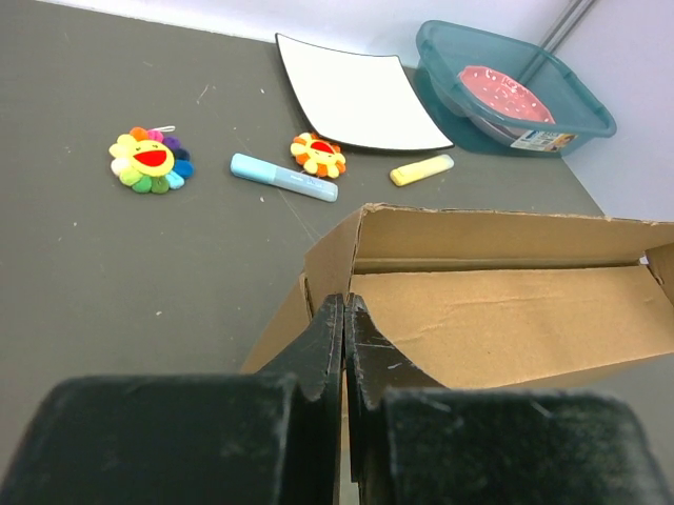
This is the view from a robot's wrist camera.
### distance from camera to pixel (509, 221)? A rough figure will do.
19 cm

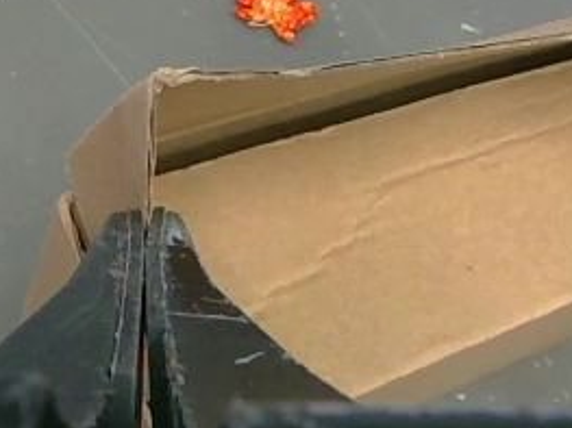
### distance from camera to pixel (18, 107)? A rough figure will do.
39 cm

